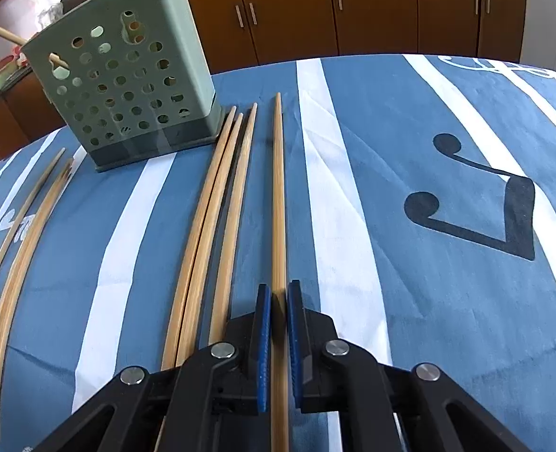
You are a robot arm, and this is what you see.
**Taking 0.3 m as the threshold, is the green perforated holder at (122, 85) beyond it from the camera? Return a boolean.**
false

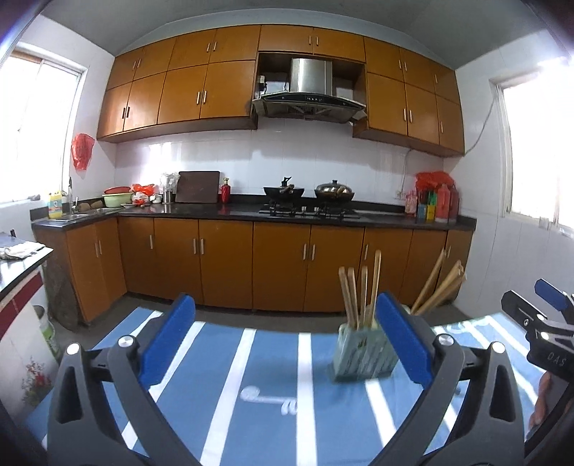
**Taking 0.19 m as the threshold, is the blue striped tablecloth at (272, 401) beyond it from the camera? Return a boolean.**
true

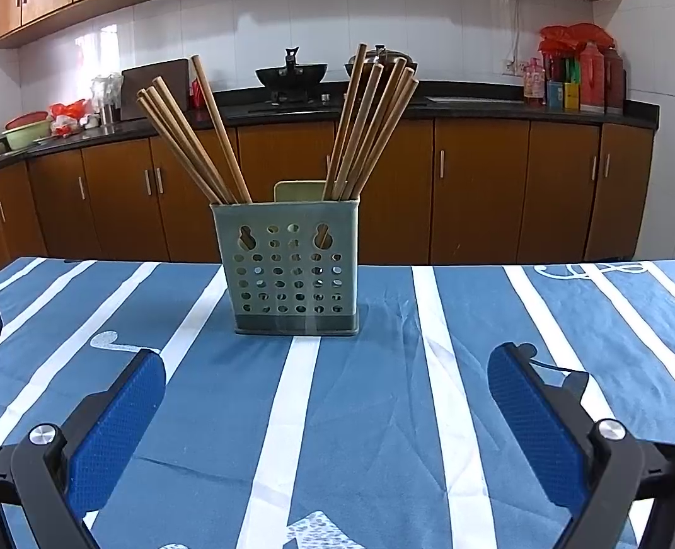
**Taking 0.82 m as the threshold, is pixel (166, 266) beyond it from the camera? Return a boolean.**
false

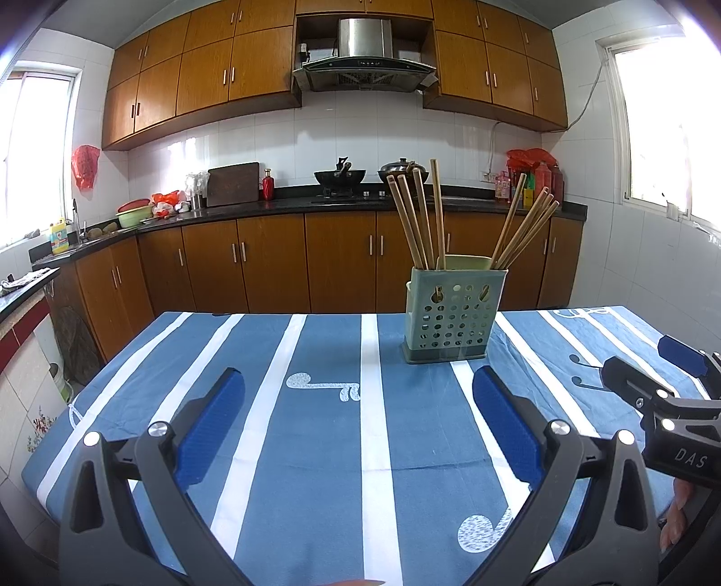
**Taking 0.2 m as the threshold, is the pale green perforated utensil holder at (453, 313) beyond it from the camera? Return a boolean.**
true

